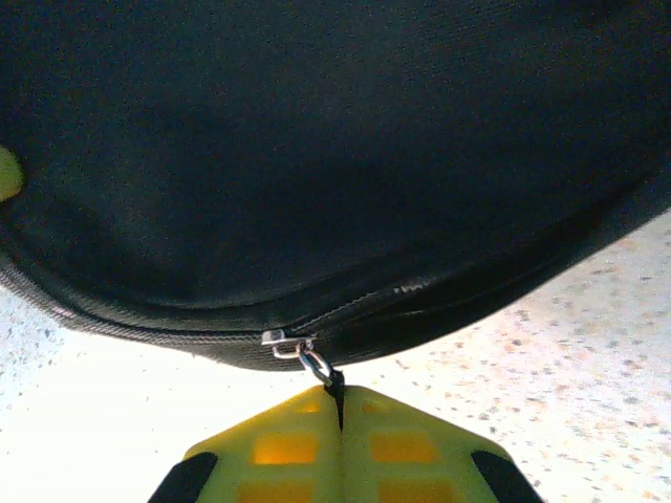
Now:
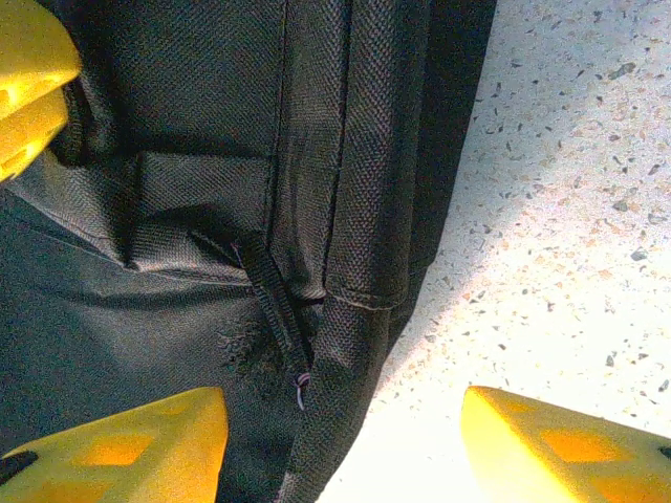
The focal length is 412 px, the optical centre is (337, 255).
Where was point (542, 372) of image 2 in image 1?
out of view
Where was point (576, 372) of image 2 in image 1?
out of view
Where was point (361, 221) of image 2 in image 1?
moved
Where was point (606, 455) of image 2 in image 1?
on the gripper
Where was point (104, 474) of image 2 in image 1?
on the gripper
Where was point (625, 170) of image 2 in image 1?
out of view
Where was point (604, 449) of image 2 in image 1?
on the gripper
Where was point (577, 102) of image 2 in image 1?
out of view
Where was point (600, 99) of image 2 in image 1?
out of view
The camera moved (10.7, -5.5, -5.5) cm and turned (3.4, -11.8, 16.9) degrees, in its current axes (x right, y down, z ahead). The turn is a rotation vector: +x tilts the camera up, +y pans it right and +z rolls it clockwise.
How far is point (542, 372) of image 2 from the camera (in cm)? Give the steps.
Match in image 1: out of view, so can't triangulate
Depth ≈ 15.0 cm
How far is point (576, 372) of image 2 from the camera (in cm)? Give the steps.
Match in image 1: out of view, so can't triangulate
Depth ≈ 14.4 cm
